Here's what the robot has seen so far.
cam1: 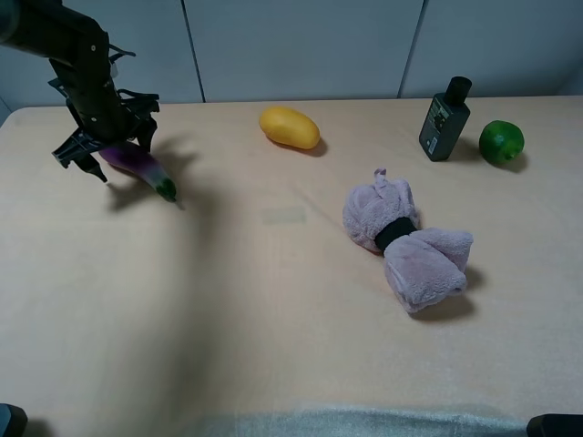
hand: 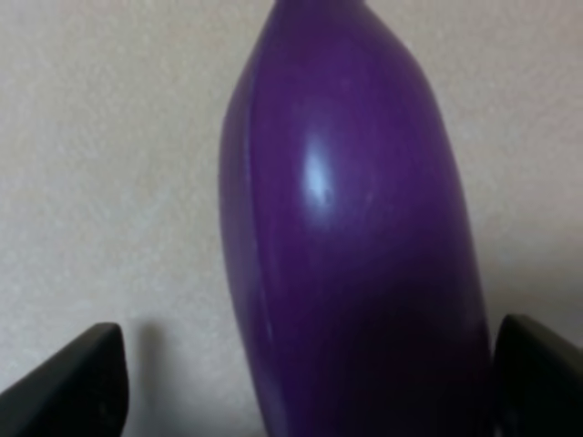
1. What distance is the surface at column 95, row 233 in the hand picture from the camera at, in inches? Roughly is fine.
Its depth is about 5 in.
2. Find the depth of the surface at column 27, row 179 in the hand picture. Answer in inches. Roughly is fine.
It's roughly 5 in from the lens.
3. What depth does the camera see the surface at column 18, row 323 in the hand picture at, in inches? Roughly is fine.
5 in from the camera.
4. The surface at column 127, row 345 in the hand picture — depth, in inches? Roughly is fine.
Approximately 5 in.
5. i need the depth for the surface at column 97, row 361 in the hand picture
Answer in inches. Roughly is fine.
The camera is 4 in from the surface at column 97, row 361 in the hand picture.
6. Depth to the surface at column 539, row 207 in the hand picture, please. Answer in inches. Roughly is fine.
The camera is 5 in from the surface at column 539, row 207 in the hand picture.
